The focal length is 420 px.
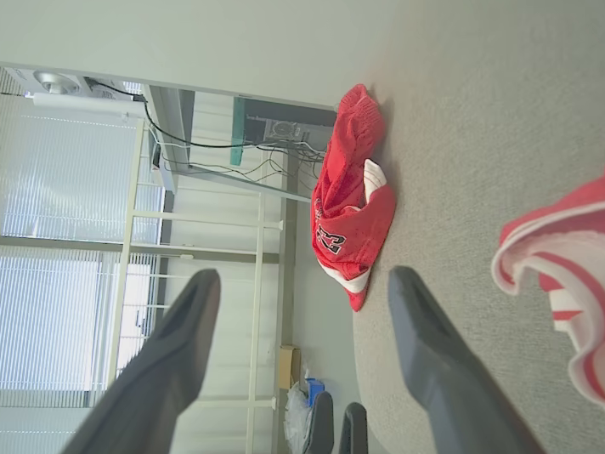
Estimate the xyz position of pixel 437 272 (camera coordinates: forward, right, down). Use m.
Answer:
(0.301, 0.096, 0.032)

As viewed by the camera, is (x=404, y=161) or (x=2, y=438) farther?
(x=2, y=438)

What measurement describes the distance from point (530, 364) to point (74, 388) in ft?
7.65

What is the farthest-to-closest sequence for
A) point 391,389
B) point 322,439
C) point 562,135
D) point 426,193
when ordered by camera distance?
point 391,389 → point 426,193 → point 322,439 → point 562,135

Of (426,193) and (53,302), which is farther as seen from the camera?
(53,302)

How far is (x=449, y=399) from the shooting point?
0.07 metres

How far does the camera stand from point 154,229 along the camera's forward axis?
224.1 cm

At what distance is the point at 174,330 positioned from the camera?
0.09 metres

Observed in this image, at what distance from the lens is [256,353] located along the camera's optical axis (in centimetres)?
225.9

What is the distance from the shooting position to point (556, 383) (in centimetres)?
19.6

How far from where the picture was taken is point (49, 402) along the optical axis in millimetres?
2035

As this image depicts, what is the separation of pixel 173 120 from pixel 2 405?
5.733ft

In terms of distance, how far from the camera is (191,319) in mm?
89

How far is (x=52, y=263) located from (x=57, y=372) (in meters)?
0.53

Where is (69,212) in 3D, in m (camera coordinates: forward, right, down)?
(2.085, -1.176, -0.070)

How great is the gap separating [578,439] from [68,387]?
93.42 inches

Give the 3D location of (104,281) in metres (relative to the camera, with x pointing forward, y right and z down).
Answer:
(2.137, -1.016, 0.280)

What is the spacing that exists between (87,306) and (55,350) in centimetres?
24.7

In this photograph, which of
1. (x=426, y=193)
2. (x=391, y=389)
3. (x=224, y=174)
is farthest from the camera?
(x=224, y=174)

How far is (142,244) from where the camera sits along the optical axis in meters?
2.22

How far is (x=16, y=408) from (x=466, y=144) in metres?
2.44

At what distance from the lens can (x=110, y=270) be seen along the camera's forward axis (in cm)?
215.5

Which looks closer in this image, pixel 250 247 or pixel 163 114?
pixel 163 114
